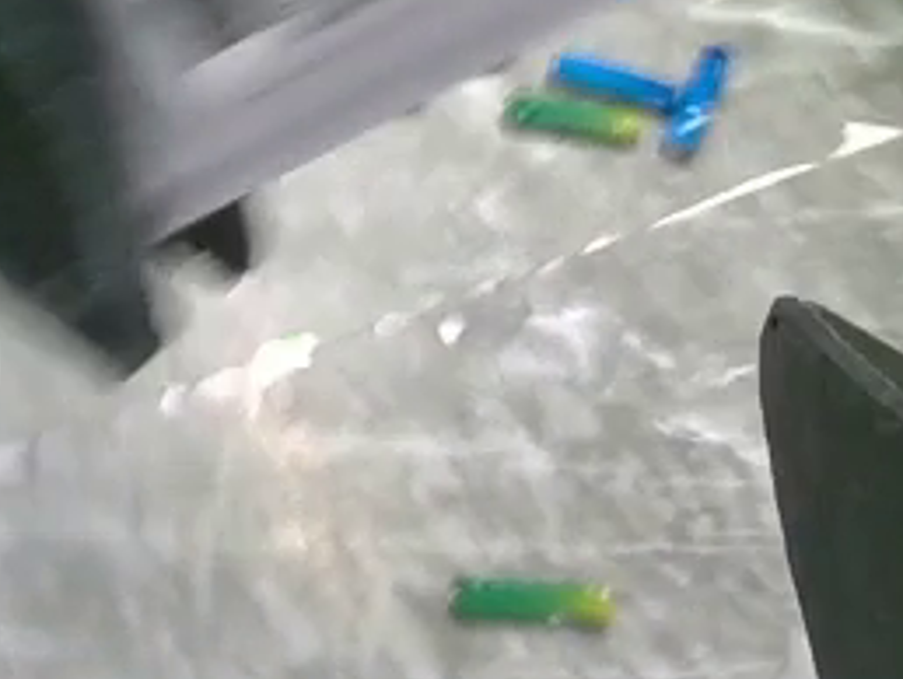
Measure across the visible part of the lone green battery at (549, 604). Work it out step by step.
Actual span ≈ 4.4 cm
Endpoints: (453, 598), (614, 608)
Span in the image = √((614 - 453)² + (608 - 598)²) = 161 px
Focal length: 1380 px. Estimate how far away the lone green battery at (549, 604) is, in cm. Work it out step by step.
Depth = focal length × actual span / span in the image = 1380 × 4.4 / 161 = 37.7 cm
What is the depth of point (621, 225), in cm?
43.8
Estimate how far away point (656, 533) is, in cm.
39.3
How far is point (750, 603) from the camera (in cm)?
38.7
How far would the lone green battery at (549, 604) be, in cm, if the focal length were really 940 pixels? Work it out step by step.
Depth = focal length × actual span / span in the image = 940 × 4.4 / 161 = 25.7 cm
